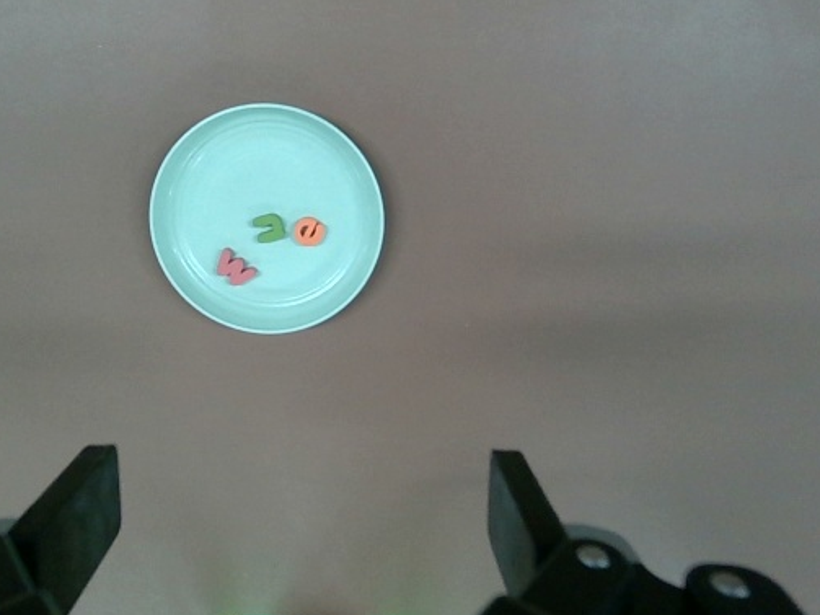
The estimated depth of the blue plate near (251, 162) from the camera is 21.3 in.
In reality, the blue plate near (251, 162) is 7.8 in wide.
